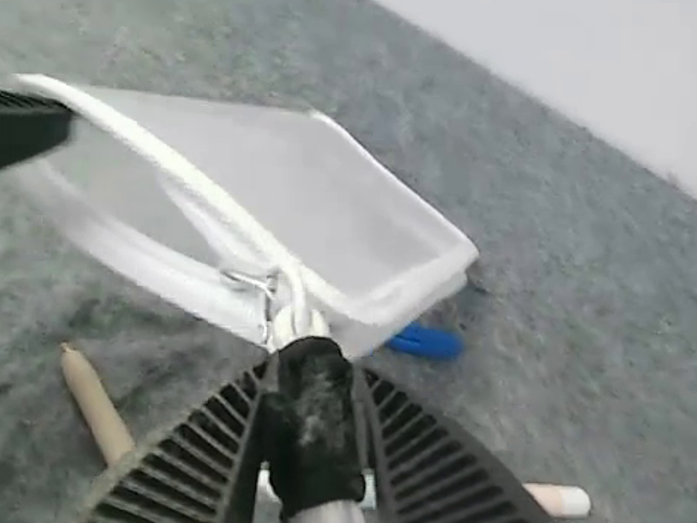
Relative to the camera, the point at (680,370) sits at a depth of 0.374 meters.
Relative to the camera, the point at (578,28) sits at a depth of 0.520 meters.
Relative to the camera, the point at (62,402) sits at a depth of 0.273 meters.
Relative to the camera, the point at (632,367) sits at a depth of 0.366 meters.
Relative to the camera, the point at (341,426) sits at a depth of 0.115 meters.
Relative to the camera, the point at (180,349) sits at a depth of 0.299 meters.
